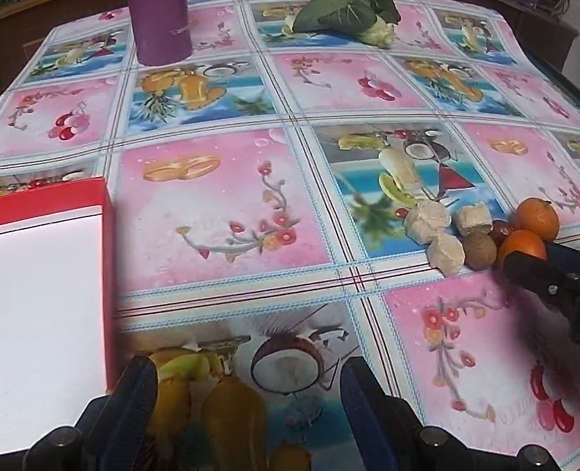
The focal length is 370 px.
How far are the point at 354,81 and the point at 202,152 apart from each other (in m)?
0.181

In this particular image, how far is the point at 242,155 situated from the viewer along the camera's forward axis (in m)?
0.260

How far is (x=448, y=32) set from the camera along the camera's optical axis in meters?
0.486

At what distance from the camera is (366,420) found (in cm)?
9.0

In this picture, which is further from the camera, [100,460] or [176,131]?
[176,131]

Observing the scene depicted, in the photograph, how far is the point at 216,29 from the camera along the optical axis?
0.424 meters

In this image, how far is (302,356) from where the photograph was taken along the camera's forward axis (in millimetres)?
170

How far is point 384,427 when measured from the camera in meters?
0.080

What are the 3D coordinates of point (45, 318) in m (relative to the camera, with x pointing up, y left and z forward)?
(-0.042, 0.127, 0.162)

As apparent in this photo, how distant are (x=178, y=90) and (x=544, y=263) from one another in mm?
322

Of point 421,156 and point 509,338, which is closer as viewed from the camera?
point 509,338

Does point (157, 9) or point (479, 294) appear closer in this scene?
point (479, 294)

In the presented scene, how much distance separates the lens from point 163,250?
0.204 metres

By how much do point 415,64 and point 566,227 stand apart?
0.257 meters

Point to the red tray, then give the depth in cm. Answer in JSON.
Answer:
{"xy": [104, 290], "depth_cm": 15.0}

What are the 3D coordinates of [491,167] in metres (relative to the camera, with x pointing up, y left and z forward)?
(0.060, -0.171, 0.279)

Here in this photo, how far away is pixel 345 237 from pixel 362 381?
0.413 ft

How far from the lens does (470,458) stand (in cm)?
6.6
